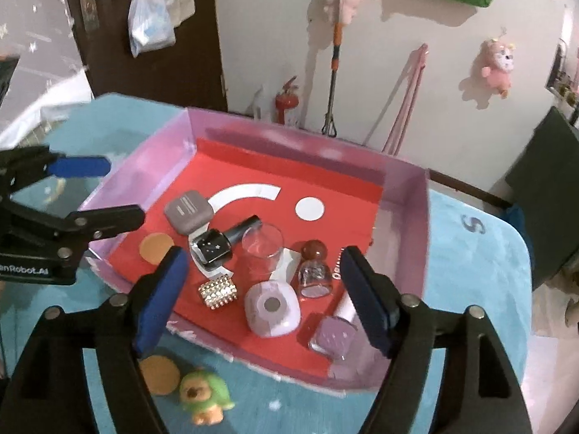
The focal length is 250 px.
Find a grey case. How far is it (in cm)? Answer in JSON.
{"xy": [188, 211], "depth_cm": 26.8}
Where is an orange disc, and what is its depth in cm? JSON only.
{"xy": [157, 372], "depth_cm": 15.6}
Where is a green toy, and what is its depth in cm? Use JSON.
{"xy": [207, 395], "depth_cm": 13.5}
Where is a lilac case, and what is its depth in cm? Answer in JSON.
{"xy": [272, 308], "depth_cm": 19.0}
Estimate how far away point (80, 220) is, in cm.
11.2
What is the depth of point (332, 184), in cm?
28.8
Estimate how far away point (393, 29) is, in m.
0.831
